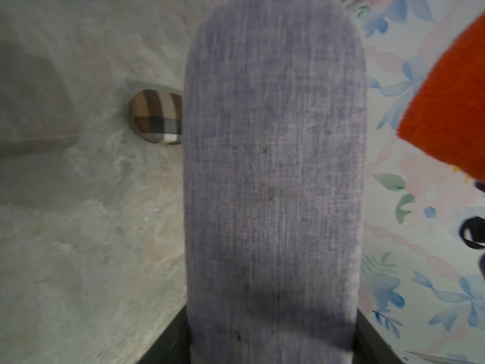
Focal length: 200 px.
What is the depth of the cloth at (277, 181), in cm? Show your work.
Physical size ≈ 5.5 cm
Opposite edges: (184, 181), (363, 181)
Apparent size = 363 - 184 = 179 px
Distance from the camera = focal length · physical size / apparent size = 200 · 5.5 / 179 = 6.1 cm
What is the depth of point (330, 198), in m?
0.061
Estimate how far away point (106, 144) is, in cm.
22.6
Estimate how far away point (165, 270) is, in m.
0.254
